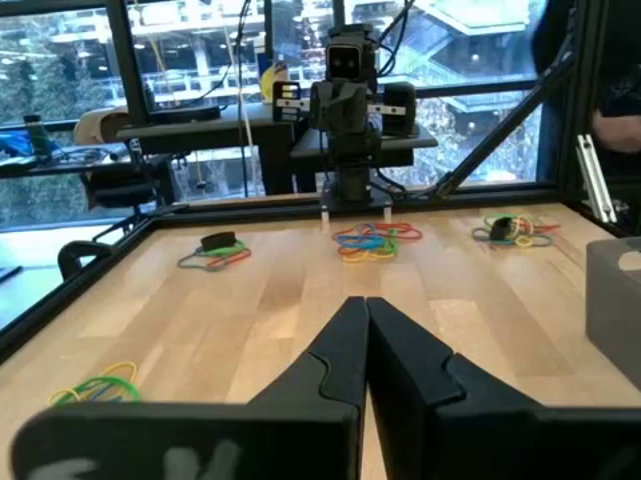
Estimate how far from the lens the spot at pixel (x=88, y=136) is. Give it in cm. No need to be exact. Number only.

209

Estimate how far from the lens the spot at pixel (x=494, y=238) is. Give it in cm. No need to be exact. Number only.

61

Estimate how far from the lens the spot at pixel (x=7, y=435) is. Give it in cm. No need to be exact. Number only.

33

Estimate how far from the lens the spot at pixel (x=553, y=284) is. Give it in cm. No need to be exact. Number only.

48

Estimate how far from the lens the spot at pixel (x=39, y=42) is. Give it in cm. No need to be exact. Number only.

299

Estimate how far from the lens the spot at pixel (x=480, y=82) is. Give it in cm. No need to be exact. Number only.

292

